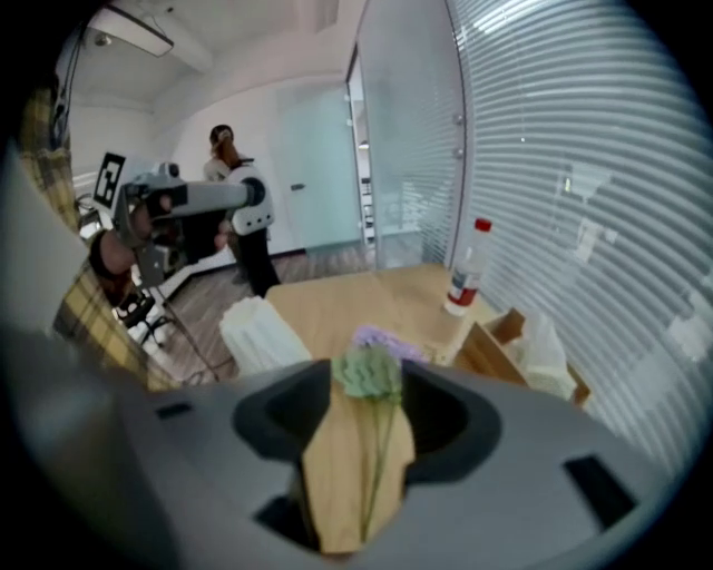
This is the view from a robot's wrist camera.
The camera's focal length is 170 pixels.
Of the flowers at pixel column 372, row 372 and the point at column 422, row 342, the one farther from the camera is the point at column 422, row 342.
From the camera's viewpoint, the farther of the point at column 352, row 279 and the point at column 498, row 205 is the point at column 352, row 279.
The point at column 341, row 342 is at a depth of 0.340 m.
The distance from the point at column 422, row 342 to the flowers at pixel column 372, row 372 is 0.167 m.
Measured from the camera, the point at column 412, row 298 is 0.438 m away.
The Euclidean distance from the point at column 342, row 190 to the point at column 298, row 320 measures 2.178 m.
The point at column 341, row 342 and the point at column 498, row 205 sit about 0.481 m from each other.
